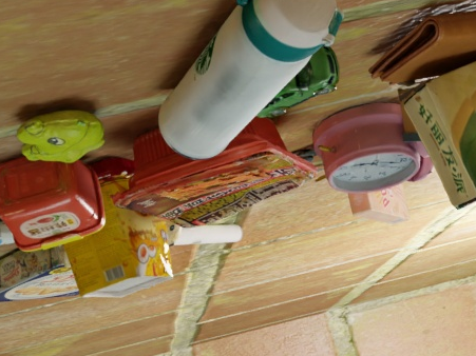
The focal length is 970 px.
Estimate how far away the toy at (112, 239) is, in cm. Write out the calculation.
Endpoints: (64, 246), (169, 248)
True span ≈ 12.6 cm
Span in the image = √((169 − 64)² + (248 − 246)²) = 105 px
Depth = focal length × true span / span in the image = 970 × 12.6 / 105 = 116.4 cm
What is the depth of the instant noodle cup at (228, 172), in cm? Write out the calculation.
Endpoints: (117, 196), (317, 176)
True span ≈ 19.6 cm
Span in the image = √((317 − 117)² + (196 − 176)²) = 201 px
Depth = focal length × true span / span in the image = 970 × 19.6 / 201 = 94.6 cm
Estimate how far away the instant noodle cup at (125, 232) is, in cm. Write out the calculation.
Endpoints: (116, 166), (116, 296)
True span ≈ 13.6 cm
Span in the image = 296 − 166 = 130 px
Depth = focal length × true span / span in the image = 970 × 13.6 / 130 = 101.5 cm
